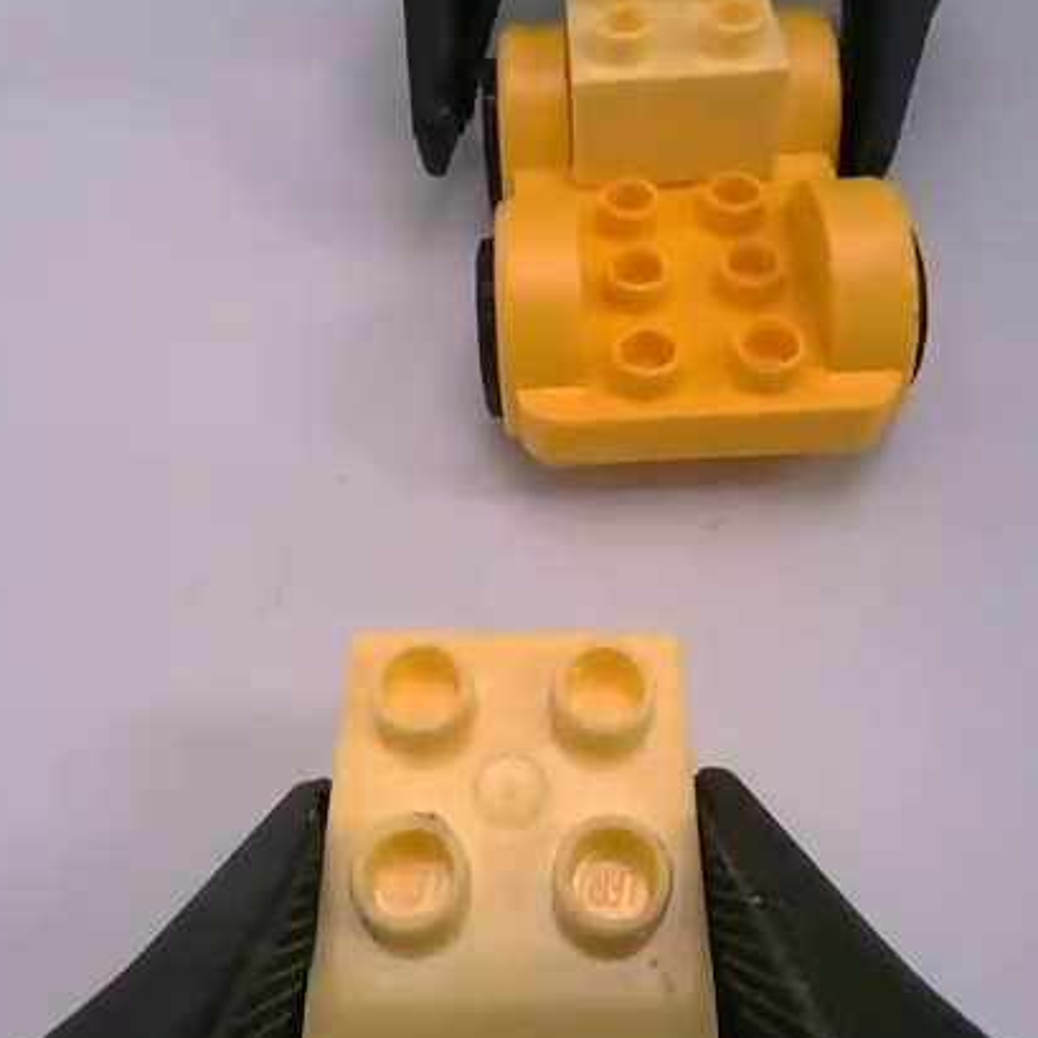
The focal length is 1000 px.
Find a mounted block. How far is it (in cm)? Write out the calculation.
Pixel: (676, 112)
Edges: (570, 68), (791, 63)
Span in pixels = sqrt((791 - 570)^2 + (68 - 63)^2) = 221 px
True span: about 3.1 cm
Depth = focal length * true span / span in pixels = 1000 * 3.1 / 221 = 14.0 cm
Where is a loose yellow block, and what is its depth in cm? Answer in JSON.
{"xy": [511, 973], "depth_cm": 7.6}
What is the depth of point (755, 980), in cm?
7.0
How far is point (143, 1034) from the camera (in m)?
0.054
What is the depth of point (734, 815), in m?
0.081
